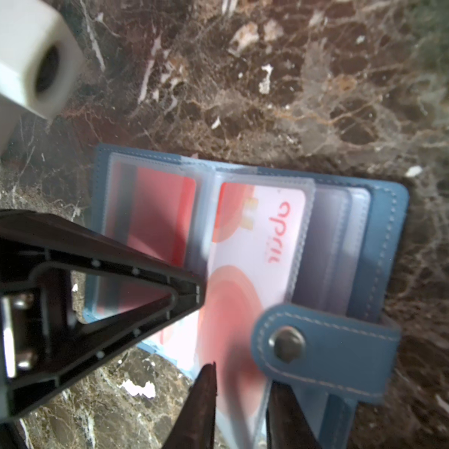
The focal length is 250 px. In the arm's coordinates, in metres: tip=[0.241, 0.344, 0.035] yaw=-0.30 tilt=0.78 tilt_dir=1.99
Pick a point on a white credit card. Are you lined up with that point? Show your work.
White credit card: pixel (254, 272)
Where the gripper would land if lowered straight down: (241, 373)
Error right in the picture ≈ 0.002 m
Error up in the picture ≈ 0.036 m
Picture right, in the arm's axes = (cos(yaw), sin(yaw)) = (cos(-0.30), sin(-0.30)) = (0.955, -0.296)
Picture up, in the arm's axes = (-sin(yaw), cos(yaw)) = (0.296, 0.955)
Move = error right × picture right + error up × picture up = 0.002 × (0.955, -0.296) + 0.036 × (0.296, 0.955) = (0.013, 0.034) m
New position = tip + move = (0.241, 0.344) + (0.013, 0.034) = (0.254, 0.378) m
Length of the move = √(0.013² + 0.034²) = 0.036 m
Lined up (within 0.02 m)? 0.036 ≥ 0.02, so no
